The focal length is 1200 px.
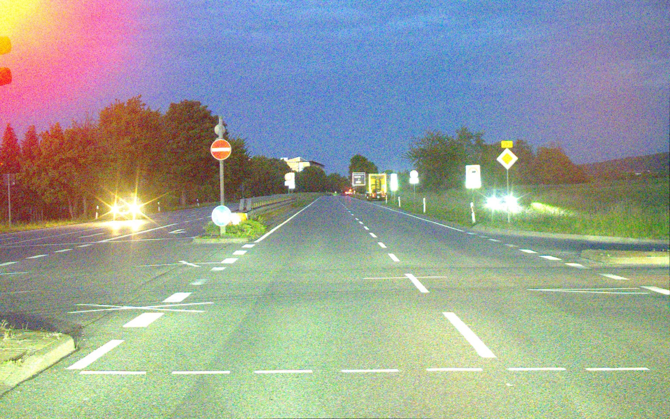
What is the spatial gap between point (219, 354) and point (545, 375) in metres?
3.07

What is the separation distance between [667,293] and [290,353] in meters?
8.77

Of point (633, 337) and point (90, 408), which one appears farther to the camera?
point (633, 337)

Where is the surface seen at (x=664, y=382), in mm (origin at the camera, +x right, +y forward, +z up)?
(2658, 9573, -1411)

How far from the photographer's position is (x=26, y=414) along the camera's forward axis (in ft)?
27.0

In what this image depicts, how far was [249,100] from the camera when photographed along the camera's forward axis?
3514cm

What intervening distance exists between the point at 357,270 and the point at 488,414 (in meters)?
14.6

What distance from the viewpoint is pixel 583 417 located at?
810 centimetres

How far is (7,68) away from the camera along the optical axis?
10752mm

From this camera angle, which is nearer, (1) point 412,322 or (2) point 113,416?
(2) point 113,416

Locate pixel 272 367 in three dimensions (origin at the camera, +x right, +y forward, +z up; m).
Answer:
(-0.52, 10.36, -1.39)

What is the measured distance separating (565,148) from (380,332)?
1330 inches

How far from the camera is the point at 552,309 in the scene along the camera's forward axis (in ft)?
51.1

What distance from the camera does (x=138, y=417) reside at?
8045 millimetres

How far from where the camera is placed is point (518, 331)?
1296 centimetres

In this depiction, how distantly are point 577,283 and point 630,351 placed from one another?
8575mm

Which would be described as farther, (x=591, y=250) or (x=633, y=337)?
(x=591, y=250)

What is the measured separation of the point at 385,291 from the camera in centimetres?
1813

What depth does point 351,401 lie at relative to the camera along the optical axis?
341 inches

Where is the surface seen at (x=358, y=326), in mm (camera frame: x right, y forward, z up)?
(286, 13391, -1350)

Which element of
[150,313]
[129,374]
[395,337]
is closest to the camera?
[129,374]

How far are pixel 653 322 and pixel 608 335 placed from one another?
1587 millimetres

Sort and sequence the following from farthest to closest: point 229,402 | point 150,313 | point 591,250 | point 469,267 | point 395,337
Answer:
point 591,250
point 469,267
point 150,313
point 395,337
point 229,402
